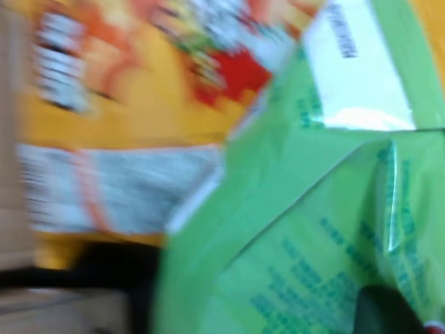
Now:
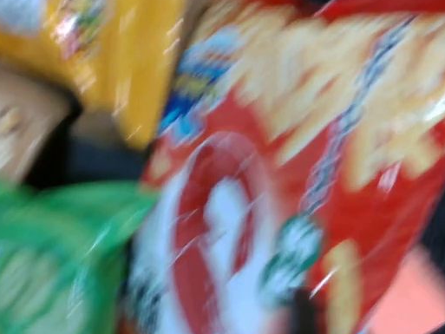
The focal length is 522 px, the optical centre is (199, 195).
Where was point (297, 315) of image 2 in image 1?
on the gripper
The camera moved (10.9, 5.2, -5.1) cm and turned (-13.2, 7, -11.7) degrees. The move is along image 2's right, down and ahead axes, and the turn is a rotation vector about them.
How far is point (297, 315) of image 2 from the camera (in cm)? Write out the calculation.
In image 1: it moves with the camera, so can't triangulate
Estimated depth ≈ 9.6 cm
